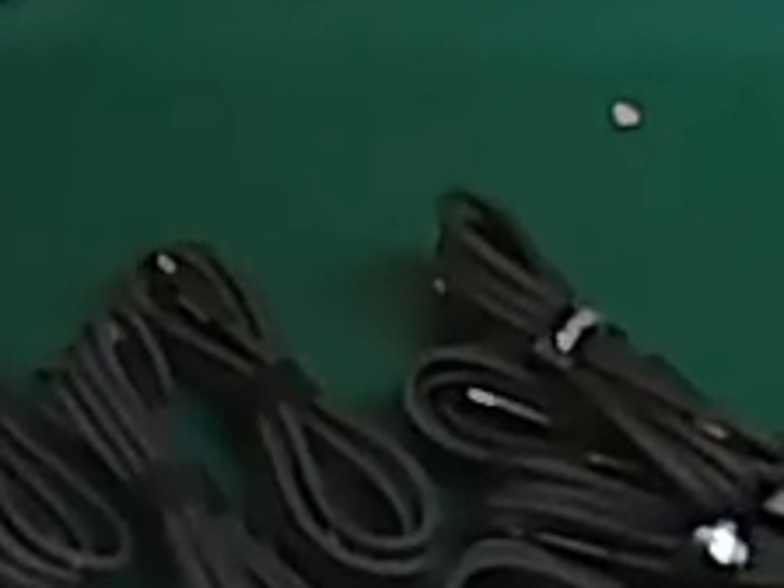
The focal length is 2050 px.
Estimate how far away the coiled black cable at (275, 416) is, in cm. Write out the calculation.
Edges: (133, 275), (426, 572)
Actual size ≈ 10.0 cm
Apparent size = √((426 - 133)² + (572 - 275)²) = 417 px
Depth = focal length × actual size / apparent size = 2050 × 10.0 / 417 = 49.2 cm
